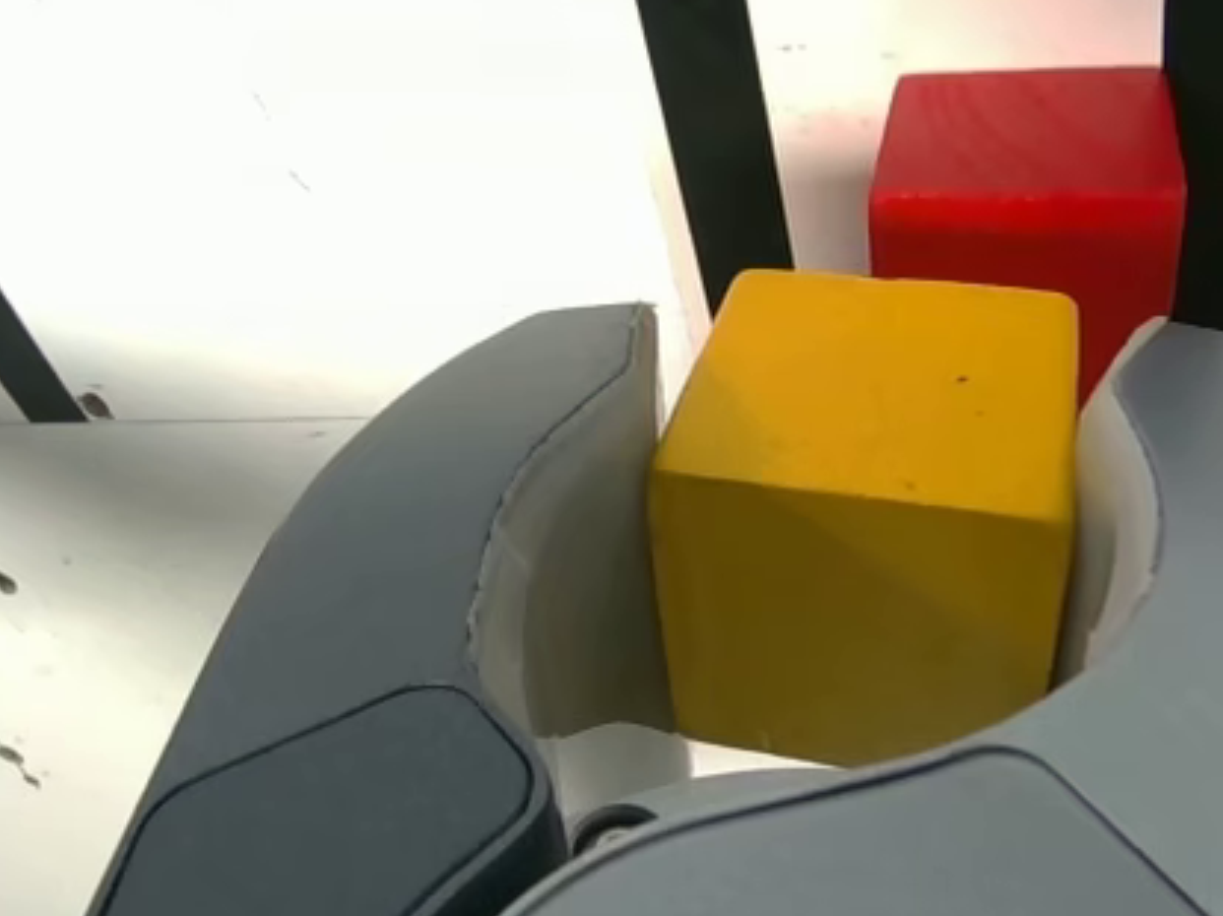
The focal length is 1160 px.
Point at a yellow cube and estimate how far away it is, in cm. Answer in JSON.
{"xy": [864, 515], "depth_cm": 10.2}
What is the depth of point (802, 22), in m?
0.182
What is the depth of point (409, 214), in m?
0.225
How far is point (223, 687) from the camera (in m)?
0.078
